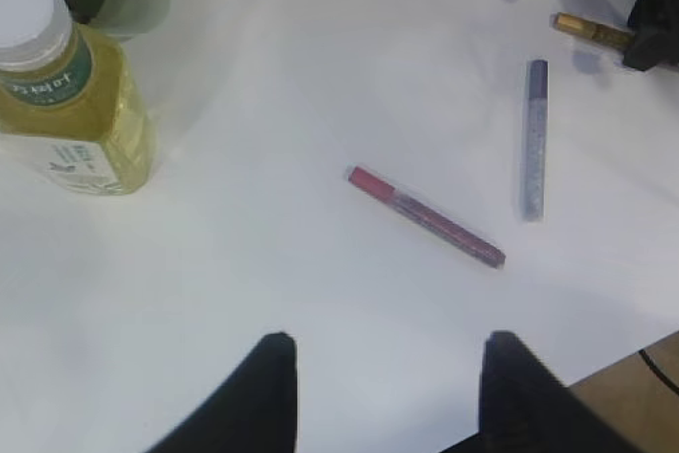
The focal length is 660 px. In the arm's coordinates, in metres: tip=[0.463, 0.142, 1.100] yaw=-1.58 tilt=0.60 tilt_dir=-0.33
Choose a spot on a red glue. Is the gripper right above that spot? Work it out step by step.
Red glue: at (425, 217)
Going straight down, the gripper lands at: (278, 347)
Error right in the image ~ 0.102 m
Error up in the image ~ 0.092 m
Image right, in the arm's axes = (cos(yaw), sin(yaw)) = (cos(-1.58), sin(-1.58)) = (-0.009, -1.000)
Image up, in the arm's axes = (-sin(yaw), cos(yaw)) = (1.000, -0.009)
Move = error right * image right + error up * image up = 0.102 * (-0.009, -1.000) + 0.092 * (1.000, -0.009) = (0.091, -0.103) m
Target = tip + move = (0.463, 0.142) + (0.091, -0.103) = (0.554, 0.039) m
Distance to move = sqrt(0.091**2 + (-0.103)**2) = 0.137 m
Lined up (within 0.02 m)? 0.137 >= 0.02, so no
